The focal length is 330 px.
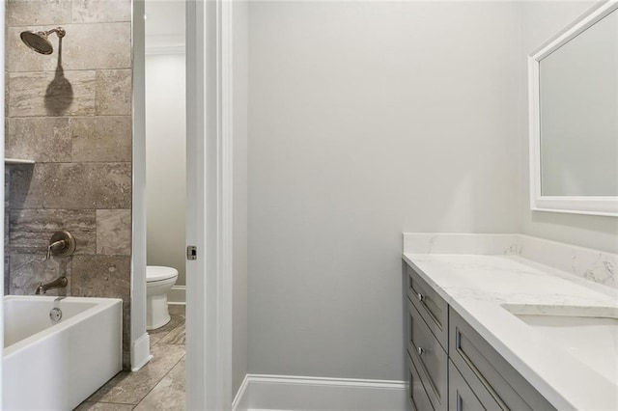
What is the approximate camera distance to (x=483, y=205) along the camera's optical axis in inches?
67.3

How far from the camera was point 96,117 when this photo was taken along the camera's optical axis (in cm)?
206

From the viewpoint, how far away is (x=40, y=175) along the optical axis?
2.10 m

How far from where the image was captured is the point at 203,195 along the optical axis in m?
1.26

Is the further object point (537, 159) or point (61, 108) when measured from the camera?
point (61, 108)

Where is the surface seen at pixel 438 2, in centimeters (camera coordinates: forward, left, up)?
(171, -68, 106)

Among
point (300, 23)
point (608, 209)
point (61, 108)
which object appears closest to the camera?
point (608, 209)

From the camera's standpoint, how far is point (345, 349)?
1.73 m

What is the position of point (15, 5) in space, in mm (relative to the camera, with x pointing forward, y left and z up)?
(2084, 1854, 1267)

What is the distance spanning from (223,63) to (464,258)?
1.41 m

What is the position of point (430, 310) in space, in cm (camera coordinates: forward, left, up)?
(125, -46, -40)

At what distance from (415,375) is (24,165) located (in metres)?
2.59

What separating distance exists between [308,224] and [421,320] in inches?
28.4

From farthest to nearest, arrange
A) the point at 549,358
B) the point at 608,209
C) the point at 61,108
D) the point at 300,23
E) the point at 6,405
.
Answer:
the point at 61,108, the point at 300,23, the point at 6,405, the point at 608,209, the point at 549,358

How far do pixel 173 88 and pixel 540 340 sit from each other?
3.48 meters

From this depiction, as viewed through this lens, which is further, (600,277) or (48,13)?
(48,13)

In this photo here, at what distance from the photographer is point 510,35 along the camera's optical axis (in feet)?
5.55

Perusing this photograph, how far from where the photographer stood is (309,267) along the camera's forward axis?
1761 mm

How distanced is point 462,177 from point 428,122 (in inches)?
13.2

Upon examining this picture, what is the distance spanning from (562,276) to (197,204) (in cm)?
143

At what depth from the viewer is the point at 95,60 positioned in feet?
6.71

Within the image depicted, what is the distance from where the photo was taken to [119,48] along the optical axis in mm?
2027

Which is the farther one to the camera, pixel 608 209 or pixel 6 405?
pixel 6 405
